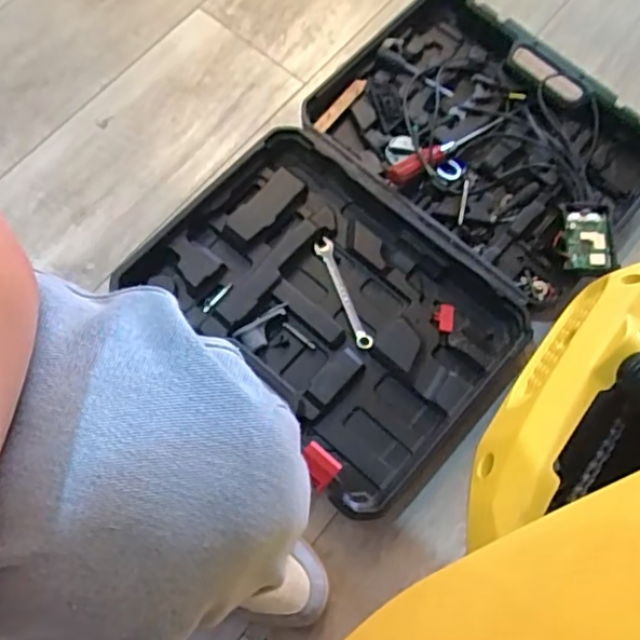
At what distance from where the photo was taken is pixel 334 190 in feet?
2.823

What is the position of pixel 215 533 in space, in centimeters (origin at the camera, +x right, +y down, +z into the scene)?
(-3.5, 7.1, 21.0)

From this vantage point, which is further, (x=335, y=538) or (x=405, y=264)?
(x=405, y=264)

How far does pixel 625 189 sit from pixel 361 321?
1.375ft

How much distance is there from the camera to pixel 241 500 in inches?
8.56

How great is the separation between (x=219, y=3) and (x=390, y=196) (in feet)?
1.356

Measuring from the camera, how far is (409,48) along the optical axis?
3.138 ft

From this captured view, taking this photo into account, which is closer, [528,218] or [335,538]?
[335,538]

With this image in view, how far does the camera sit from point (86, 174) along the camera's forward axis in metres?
0.864

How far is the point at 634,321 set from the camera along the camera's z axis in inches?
20.88

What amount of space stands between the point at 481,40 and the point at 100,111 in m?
0.541

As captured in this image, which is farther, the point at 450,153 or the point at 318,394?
the point at 450,153

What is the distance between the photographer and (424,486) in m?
0.744

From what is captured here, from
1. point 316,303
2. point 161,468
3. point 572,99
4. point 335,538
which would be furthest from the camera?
point 572,99

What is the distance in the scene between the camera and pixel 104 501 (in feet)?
0.651

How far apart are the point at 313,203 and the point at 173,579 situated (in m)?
0.695

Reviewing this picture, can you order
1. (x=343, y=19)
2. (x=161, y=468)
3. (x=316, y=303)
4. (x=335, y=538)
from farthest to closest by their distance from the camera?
(x=343, y=19)
(x=316, y=303)
(x=335, y=538)
(x=161, y=468)

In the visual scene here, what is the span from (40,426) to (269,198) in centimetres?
67.4

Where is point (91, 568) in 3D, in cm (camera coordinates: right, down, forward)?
(-7.1, 7.7, 19.6)

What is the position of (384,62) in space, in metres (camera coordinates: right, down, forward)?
(0.088, -0.351, 0.907)

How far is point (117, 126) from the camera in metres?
0.886

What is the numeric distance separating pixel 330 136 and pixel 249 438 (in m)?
0.715

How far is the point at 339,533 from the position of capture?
2.370ft
